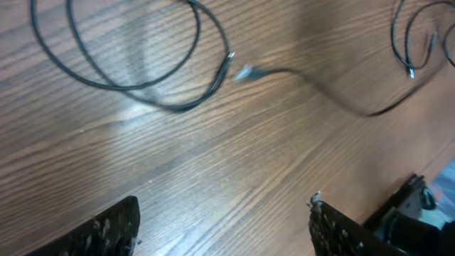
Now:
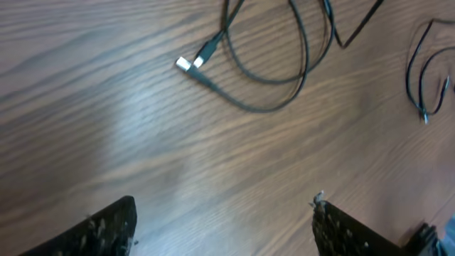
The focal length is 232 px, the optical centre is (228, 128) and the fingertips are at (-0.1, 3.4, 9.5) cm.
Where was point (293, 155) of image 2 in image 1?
[281, 105]
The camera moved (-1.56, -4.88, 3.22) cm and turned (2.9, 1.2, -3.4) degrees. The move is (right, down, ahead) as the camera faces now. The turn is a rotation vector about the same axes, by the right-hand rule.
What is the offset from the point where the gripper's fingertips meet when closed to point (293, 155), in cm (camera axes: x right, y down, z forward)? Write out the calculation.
In image 1: (281, 105)
Lens distortion: small
Corrected for the turn = (281, 105) rotated by (-2.9, -1.2, 3.4) degrees = (277, 120)
Disparity in y = 120 - 155 = -35 px
Pixels from centre = 120 - 128 = -8 px
Depth = (focal length * move down - pixels from centre * move ahead) / disparity = (232 * (-4.88) - (-8) * 3.22) / (-35) = (-1132.16 - (-25.76)) / (-35) = -1106.4 / (-35) = 31.6 cm
Right of the camera = (x - centre x) * depth / focal length = (293 - 228) * 31.6 / 232 = 8.9 cm
Down from the camera = (y - centre y) * depth / focal length = (155 - 128) * 31.6 / 232 = 3.7 cm
From the fingertips = (right, down, depth) - fingertips = (8.9, 3.7, 31.6) - (-0.1, 3.4, 9.5) = (9.0, 0.3, 22.1) cm
Between the fingers? no
